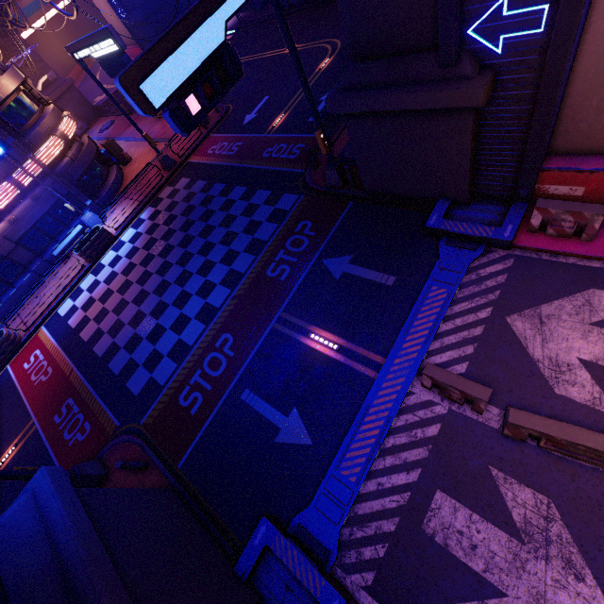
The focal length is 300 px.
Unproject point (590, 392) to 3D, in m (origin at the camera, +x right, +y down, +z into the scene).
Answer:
(6.38, 2.00, 6.69)

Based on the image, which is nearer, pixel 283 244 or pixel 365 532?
pixel 365 532

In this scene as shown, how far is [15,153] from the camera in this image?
56.7 ft

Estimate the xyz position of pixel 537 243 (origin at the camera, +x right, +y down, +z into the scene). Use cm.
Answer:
(671, -168, 861)

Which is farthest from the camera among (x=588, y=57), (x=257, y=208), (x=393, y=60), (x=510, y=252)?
(x=257, y=208)

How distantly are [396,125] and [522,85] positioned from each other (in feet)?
10.0

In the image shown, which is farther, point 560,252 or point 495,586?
point 560,252

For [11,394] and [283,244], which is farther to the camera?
[11,394]

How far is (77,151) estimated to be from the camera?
20.2m

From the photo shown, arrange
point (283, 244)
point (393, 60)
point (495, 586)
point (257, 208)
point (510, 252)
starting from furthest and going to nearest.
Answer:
point (257, 208)
point (283, 244)
point (510, 252)
point (393, 60)
point (495, 586)

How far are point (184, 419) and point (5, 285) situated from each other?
18159 millimetres

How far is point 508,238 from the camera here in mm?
8688

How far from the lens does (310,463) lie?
8195mm

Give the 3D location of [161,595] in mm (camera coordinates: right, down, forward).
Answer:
(-2554, 5341, 5504)

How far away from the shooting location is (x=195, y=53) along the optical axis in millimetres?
7164

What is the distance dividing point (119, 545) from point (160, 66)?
1008 cm

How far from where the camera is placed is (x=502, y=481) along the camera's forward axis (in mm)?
6523

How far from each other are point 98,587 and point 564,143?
44.8 feet

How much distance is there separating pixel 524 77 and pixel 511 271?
4658 millimetres

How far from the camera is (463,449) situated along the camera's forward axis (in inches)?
278

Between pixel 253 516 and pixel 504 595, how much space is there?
18.6 ft

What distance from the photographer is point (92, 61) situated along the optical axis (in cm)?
6181

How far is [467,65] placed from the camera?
693 centimetres
